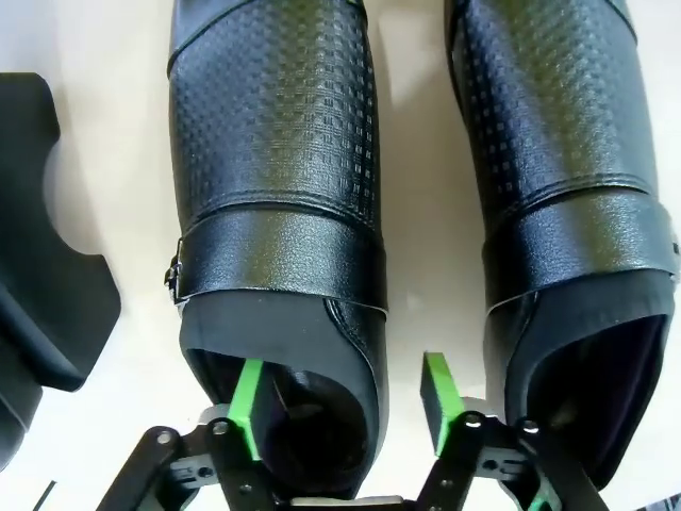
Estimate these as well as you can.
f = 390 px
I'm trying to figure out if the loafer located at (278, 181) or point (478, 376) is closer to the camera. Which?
The loafer located at (278, 181)
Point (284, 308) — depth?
109 millimeters
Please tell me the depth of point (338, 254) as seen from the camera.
115 millimeters
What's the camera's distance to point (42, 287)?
165 millimeters
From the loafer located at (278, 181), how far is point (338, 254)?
29 millimeters
